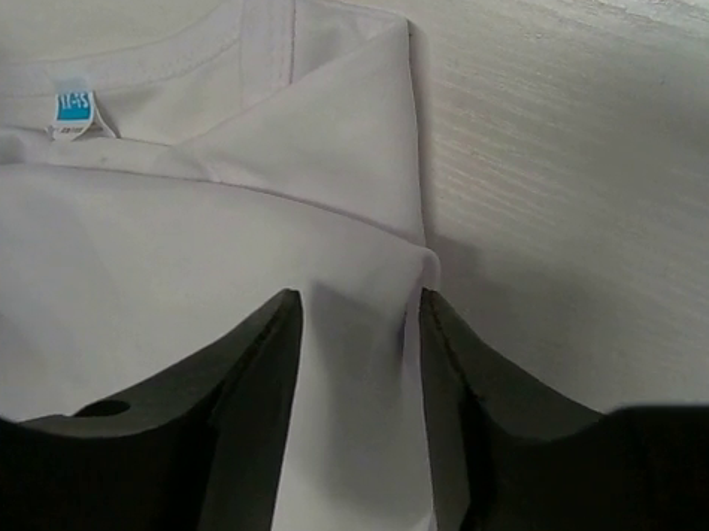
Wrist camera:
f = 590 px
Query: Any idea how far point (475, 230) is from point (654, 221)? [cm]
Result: 4.7 cm
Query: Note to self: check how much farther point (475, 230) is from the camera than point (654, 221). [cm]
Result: 2.2 cm
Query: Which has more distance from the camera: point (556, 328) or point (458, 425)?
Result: Point (556, 328)
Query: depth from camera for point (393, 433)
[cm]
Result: 18.0 cm
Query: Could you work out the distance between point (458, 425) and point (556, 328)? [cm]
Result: 9.8 cm
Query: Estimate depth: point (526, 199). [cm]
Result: 15.7 cm
